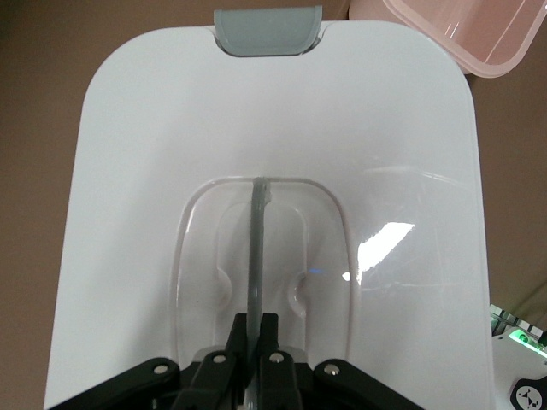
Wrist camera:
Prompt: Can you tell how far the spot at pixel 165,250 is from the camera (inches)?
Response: That's 7.3 in.

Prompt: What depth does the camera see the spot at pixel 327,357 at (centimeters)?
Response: About 17.4 cm from the camera.

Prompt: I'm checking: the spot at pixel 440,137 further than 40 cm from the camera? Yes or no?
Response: No

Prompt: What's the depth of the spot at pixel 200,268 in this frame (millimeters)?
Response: Depth: 186 mm.

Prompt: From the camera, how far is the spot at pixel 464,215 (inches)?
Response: Maybe 6.9 in.

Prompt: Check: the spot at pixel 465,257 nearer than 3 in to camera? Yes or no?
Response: No

